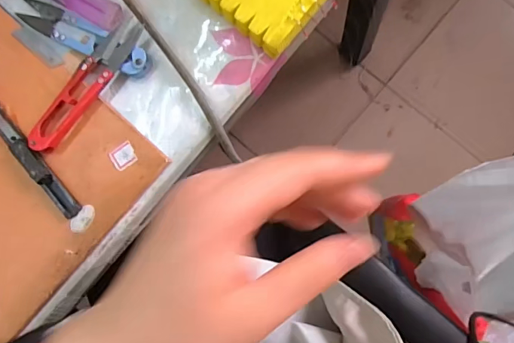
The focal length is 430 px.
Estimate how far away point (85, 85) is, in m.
0.28
